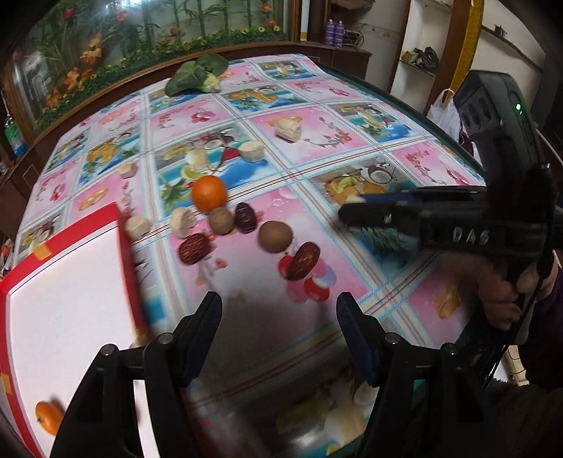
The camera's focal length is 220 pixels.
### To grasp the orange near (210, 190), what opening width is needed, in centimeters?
3 centimetres

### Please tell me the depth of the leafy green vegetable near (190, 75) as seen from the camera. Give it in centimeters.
32 centimetres

